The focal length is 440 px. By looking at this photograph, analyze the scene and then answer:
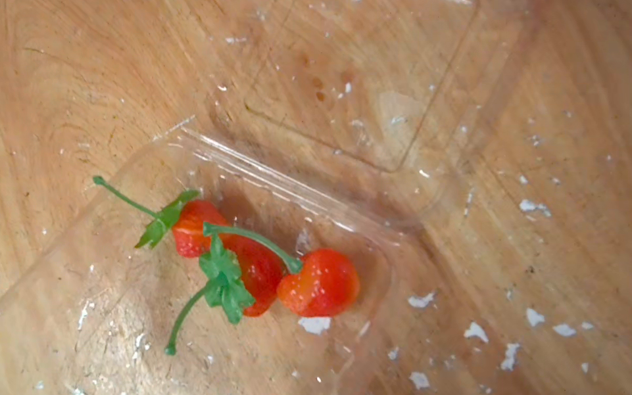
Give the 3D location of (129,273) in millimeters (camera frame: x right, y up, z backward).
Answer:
(-79, -30, -174)

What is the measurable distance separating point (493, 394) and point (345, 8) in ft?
0.47

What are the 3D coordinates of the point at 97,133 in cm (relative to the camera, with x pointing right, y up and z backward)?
(-10.2, 2.9, -19.3)

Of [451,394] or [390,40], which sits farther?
[390,40]

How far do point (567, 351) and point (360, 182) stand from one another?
81 millimetres

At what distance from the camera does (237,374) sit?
0.524 feet

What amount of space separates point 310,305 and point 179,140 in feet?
0.29

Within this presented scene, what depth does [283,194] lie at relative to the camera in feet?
0.58

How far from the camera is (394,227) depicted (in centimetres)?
16.8

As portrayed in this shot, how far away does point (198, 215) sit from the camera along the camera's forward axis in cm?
16.2

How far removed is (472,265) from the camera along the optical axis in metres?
0.16

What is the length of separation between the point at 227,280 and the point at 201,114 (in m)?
0.07

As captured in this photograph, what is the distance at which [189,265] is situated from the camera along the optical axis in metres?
0.17

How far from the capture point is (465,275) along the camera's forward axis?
0.16 metres

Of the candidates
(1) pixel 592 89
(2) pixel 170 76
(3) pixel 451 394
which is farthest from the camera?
(2) pixel 170 76

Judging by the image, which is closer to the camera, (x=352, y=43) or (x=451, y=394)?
(x=451, y=394)

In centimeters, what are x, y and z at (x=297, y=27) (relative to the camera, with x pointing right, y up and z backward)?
(-1.0, 6.6, -19.4)

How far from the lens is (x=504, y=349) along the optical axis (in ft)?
0.51

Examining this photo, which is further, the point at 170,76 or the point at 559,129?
the point at 170,76

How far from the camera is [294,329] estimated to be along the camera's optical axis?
0.16m

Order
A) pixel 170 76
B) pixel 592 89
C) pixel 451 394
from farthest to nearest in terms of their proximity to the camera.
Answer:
pixel 170 76
pixel 592 89
pixel 451 394

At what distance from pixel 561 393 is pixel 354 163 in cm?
9.4

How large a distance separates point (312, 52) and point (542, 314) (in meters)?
0.12
